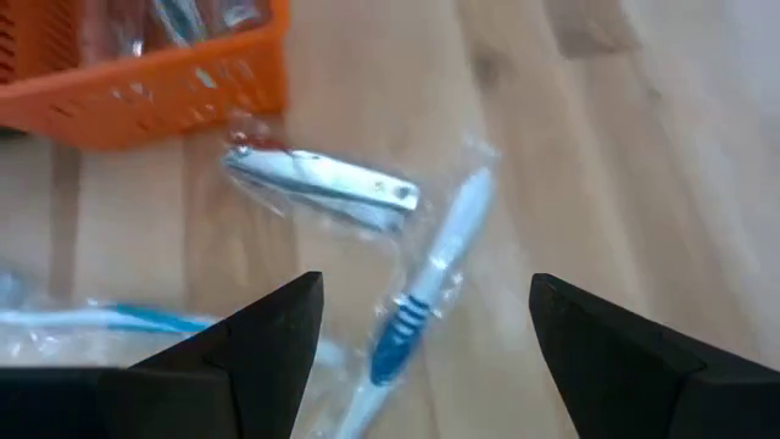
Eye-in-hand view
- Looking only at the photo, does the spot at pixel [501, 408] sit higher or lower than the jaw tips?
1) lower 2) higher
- 1)
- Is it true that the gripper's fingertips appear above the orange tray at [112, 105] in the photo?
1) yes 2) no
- 2)
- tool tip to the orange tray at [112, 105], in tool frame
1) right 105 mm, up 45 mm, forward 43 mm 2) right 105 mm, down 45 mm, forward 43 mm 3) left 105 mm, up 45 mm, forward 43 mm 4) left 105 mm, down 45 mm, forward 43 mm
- 3)
